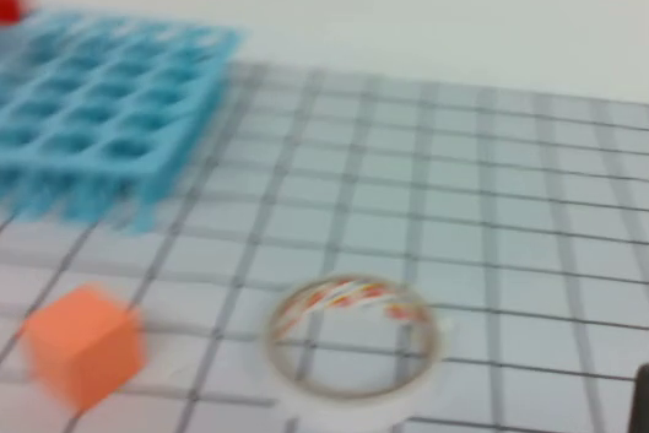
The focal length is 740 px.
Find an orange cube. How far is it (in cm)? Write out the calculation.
Pixel: (81, 342)
Edges: (37, 380), (129, 309)
Span in pixels = √((129 - 37)² + (380 - 309)²) = 116 px
True span ≈ 5.3 cm
Depth = focal length × true span / span in pixels = 740 × 5.3 / 116 = 33.8 cm
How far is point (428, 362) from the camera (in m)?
0.366
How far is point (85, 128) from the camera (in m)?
0.448
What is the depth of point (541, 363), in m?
0.389
